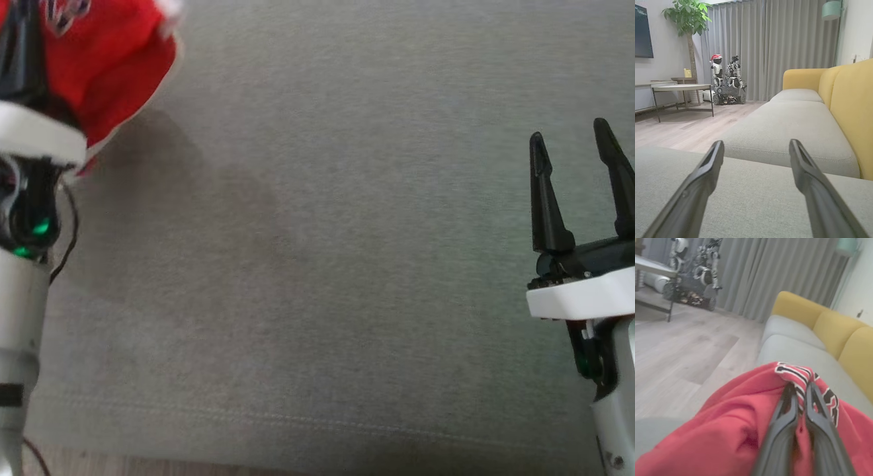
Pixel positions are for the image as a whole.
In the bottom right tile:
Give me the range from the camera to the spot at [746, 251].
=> 339.1 centimeters
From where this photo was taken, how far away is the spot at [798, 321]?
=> 275.3 centimeters
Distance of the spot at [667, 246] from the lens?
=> 349.0 centimeters
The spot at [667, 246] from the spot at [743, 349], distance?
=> 247.7 centimeters
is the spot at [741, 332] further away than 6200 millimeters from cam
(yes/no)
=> no
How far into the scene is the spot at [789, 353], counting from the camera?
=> 111.4 centimeters
